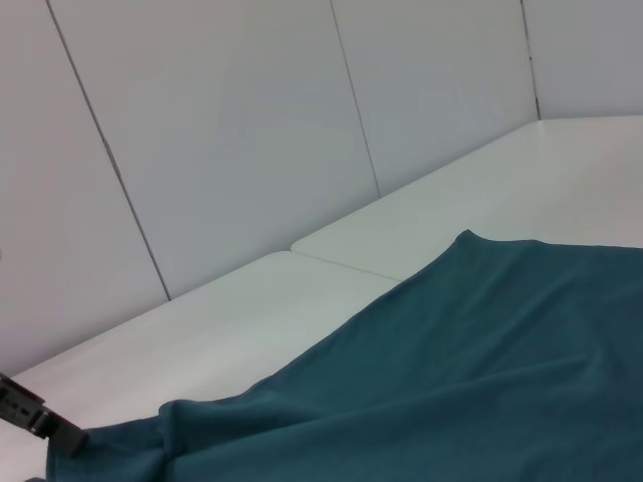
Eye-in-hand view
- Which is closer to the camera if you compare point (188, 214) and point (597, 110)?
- point (188, 214)
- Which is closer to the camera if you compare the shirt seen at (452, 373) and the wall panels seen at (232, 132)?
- the shirt
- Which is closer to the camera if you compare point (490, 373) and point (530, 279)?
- point (490, 373)
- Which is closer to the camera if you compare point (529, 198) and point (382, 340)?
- point (382, 340)
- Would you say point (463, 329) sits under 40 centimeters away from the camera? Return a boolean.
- false
